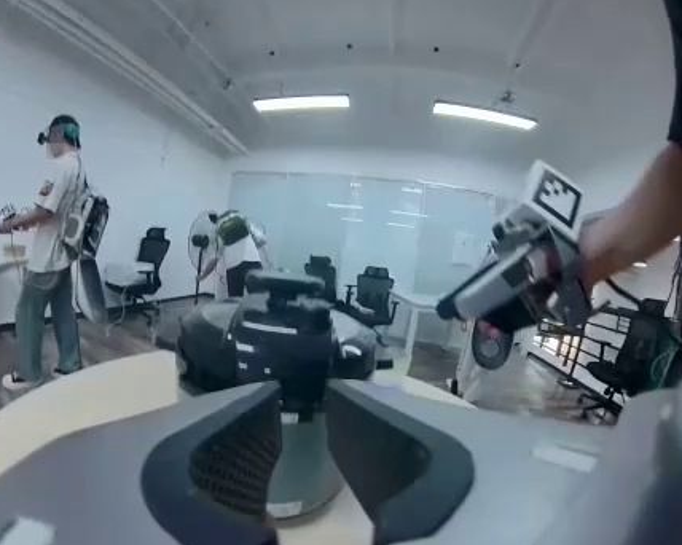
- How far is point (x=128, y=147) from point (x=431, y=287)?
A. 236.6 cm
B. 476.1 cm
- B.
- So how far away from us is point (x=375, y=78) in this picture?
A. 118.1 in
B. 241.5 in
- A.
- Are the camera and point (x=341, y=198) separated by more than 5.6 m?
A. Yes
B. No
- B.
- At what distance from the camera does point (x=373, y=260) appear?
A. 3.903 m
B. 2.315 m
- A.
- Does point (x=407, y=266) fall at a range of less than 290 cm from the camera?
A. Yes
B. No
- B.
